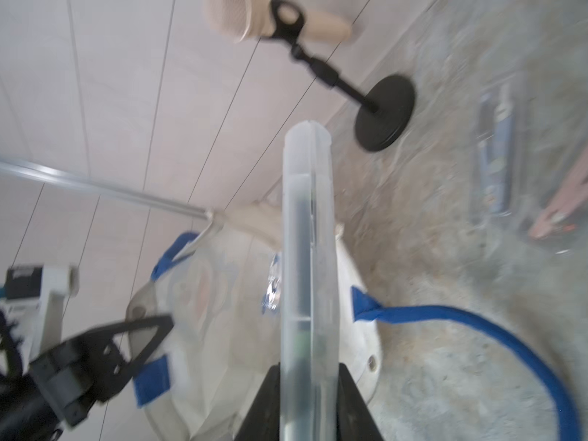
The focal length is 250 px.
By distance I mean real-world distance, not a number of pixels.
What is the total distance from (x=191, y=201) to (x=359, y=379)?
2.432 feet

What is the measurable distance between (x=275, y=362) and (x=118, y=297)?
61.8cm

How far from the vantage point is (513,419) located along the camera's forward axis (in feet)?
0.651

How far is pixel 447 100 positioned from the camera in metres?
0.315

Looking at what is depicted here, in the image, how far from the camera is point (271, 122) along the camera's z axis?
57.0 cm

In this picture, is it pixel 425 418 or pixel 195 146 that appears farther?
pixel 195 146

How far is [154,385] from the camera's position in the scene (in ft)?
0.910

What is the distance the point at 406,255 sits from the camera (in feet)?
1.048

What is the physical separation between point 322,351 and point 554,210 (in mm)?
255

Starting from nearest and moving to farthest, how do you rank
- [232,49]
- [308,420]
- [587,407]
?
[308,420]
[587,407]
[232,49]

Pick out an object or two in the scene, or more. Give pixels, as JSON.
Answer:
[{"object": "clear plastic case", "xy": [307, 248]}]

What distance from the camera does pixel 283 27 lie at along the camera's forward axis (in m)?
0.307

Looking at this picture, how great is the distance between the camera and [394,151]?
1.232ft

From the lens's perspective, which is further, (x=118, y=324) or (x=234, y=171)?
(x=234, y=171)

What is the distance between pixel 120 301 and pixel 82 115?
0.450 metres

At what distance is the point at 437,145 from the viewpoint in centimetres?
31.3

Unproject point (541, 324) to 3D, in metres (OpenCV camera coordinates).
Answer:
(0.211, 0.082, 0.195)

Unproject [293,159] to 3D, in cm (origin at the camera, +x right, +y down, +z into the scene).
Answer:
(0.0, -2.2, 9.6)
